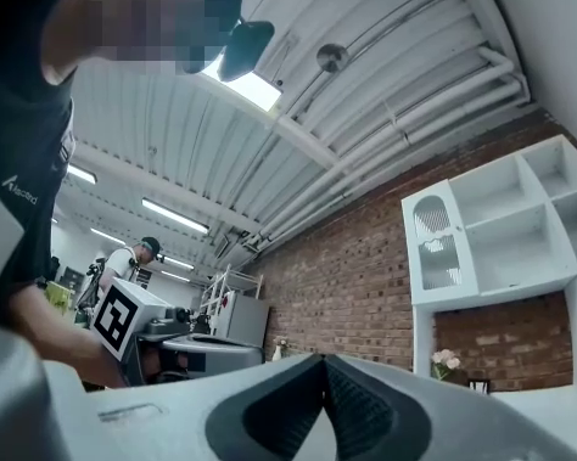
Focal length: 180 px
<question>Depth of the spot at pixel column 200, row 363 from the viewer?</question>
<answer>About 0.14 m</answer>
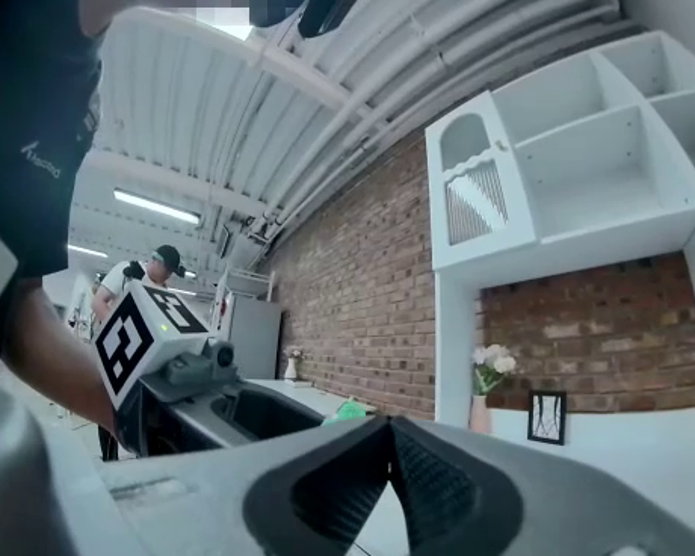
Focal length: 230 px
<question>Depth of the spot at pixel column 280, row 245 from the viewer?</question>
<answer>About 3.48 m</answer>
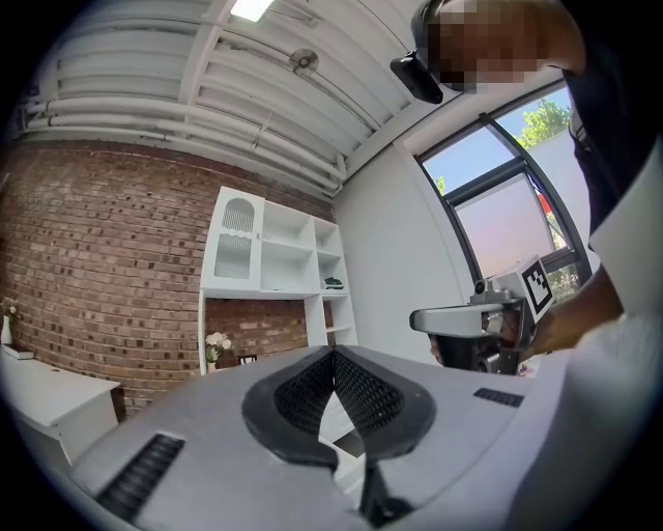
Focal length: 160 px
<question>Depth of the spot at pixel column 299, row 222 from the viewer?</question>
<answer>About 1.34 m</answer>
